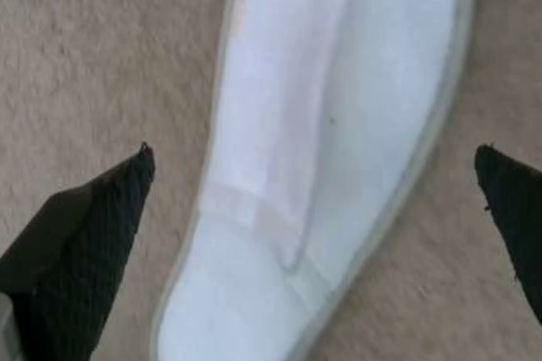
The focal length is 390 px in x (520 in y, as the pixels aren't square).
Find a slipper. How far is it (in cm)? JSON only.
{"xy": [350, 10], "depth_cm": 16.5}
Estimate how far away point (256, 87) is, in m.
0.189
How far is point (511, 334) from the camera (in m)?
0.166
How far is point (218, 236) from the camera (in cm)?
21.0
